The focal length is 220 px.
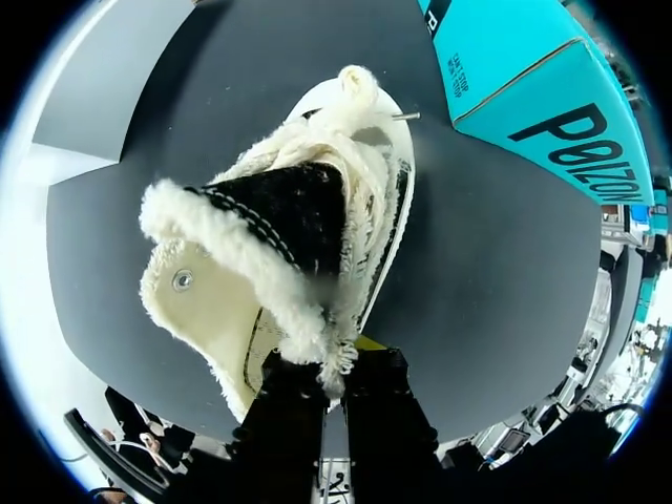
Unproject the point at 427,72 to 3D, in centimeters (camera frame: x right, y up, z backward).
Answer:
(8.8, 17.1, -15.0)

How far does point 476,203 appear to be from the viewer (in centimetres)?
16.5

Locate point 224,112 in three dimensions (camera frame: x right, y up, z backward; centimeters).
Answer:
(-10.0, 12.1, -15.0)

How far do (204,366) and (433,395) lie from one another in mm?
241

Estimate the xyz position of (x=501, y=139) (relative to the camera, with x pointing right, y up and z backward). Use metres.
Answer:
(0.153, 0.103, -0.145)

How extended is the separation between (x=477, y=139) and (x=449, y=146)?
37mm

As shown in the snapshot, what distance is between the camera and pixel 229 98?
0.15 metres

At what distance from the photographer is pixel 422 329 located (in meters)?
0.17

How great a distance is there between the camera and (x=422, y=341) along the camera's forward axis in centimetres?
17.5

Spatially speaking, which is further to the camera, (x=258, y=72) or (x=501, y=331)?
(x=501, y=331)

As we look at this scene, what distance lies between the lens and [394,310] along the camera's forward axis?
17.1 centimetres

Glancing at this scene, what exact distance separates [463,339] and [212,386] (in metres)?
0.26

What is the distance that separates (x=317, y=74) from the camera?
14.9cm

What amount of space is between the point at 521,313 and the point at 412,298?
15.2 cm

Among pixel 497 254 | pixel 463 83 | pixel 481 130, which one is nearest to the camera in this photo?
pixel 463 83

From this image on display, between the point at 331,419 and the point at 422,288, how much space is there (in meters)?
0.17

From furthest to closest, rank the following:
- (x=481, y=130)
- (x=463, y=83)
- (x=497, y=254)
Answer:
(x=497, y=254)
(x=481, y=130)
(x=463, y=83)

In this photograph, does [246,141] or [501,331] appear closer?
[246,141]

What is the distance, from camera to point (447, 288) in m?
0.17

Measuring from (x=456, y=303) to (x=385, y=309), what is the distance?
0.07m

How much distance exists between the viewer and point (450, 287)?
171mm

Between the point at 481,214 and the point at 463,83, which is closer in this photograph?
the point at 463,83

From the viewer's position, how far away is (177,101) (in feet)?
0.47
